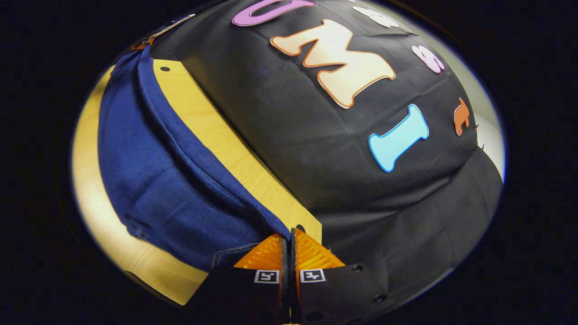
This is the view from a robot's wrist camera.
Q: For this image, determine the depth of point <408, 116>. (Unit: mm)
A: 344
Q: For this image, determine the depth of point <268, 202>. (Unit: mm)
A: 384
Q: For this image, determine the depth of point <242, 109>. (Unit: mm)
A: 379
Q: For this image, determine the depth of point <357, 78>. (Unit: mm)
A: 315
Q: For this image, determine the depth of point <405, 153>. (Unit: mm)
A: 401
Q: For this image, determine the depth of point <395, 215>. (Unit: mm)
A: 567
